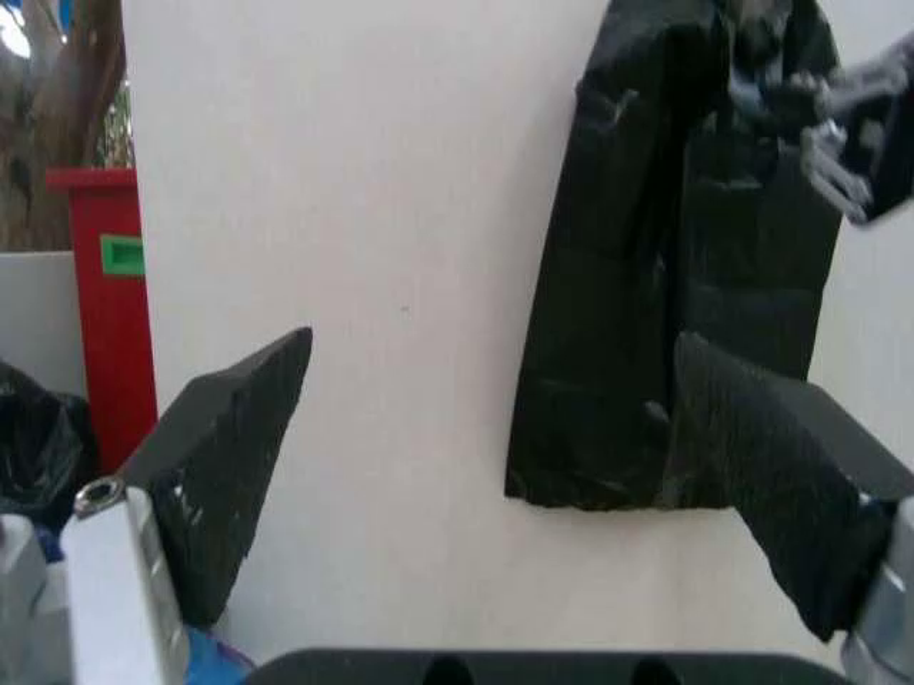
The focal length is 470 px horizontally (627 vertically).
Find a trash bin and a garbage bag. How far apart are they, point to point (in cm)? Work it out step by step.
Trash bin: pixel (103, 193), depth: about 60.3 cm
Garbage bag: pixel (690, 224), depth: about 45.2 cm
Gap in the image plane: about 69.7 cm
Depth gap = 60.3 - 45.2 = 15.1 cm
Total distance = sqrt(gap in the image plane^2 + depth gap^2) = sqrt(69.7^2 + 15.1^2) = 71.3 cm
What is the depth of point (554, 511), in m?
0.579
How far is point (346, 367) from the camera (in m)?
0.523
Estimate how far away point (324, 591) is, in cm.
57.9
